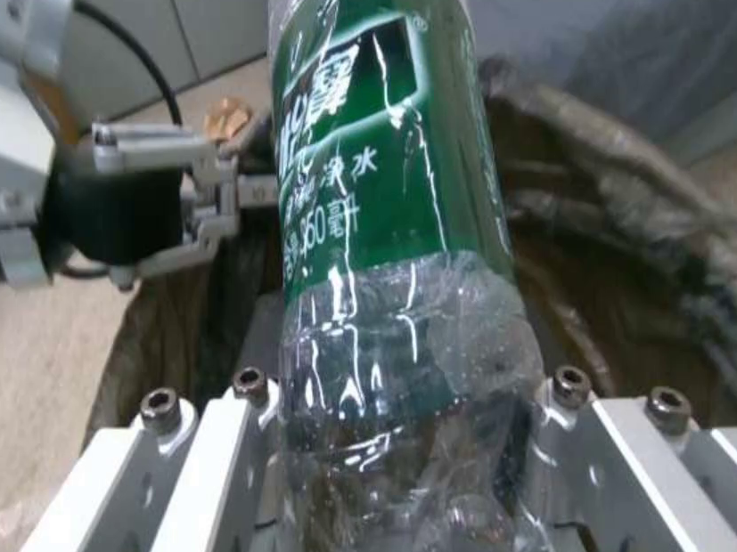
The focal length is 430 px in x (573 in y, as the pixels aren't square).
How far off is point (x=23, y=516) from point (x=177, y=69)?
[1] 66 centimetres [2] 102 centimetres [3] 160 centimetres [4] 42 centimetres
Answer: [3]
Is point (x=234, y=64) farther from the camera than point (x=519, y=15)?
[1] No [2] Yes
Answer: [2]
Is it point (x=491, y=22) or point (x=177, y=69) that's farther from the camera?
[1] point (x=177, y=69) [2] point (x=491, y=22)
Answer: [1]
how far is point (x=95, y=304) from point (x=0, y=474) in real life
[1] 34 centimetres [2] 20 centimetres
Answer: [1]
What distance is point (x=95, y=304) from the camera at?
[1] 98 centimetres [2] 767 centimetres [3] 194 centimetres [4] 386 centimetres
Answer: [1]
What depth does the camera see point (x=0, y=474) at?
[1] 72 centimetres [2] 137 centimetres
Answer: [1]
